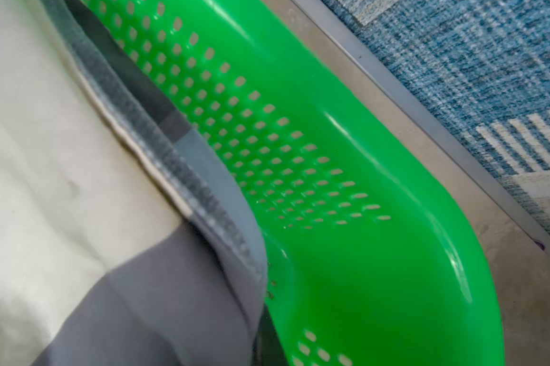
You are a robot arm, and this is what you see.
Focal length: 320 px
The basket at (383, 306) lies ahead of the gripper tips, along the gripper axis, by 3.9 cm.
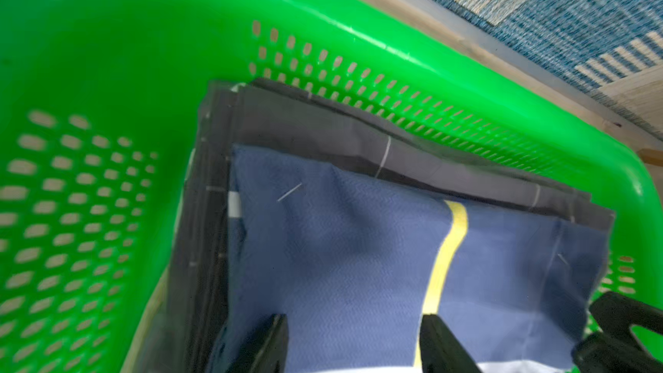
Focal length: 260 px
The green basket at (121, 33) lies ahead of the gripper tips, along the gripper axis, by 3.6 cm.
